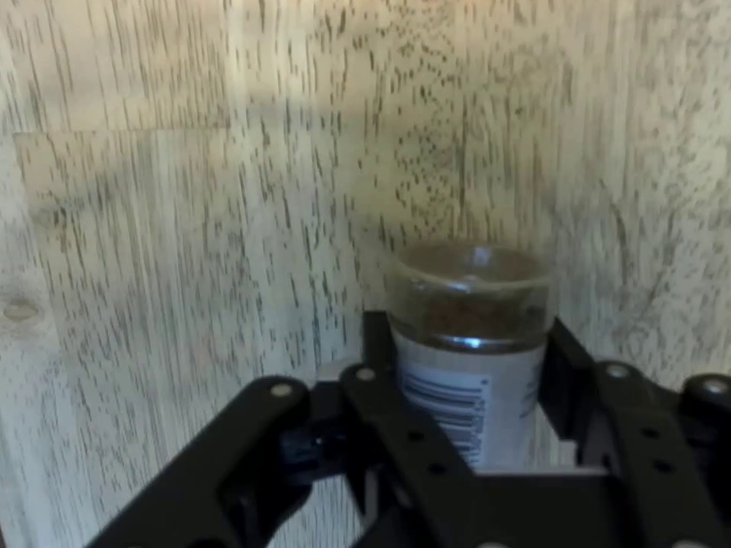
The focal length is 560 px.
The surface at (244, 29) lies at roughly 6.1 inches from the camera.
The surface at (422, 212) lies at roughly 6.7 inches from the camera.
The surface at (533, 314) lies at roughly 5.4 inches from the camera.
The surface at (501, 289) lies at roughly 5.3 inches from the camera.
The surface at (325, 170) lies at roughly 6.5 inches from the camera.
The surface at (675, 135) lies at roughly 6.4 inches from the camera.
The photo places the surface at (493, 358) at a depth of 5.2 inches.
